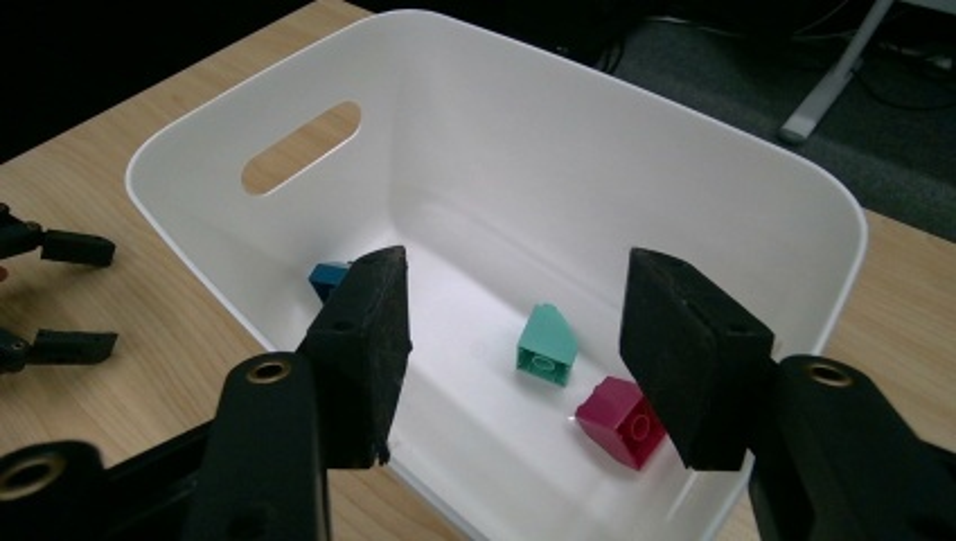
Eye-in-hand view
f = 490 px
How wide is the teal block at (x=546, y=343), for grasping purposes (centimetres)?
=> 3.2 centimetres
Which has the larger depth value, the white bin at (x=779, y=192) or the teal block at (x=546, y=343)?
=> The teal block
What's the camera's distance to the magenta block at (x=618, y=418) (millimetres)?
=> 246 millimetres
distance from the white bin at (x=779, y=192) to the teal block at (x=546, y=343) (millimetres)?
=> 132 millimetres
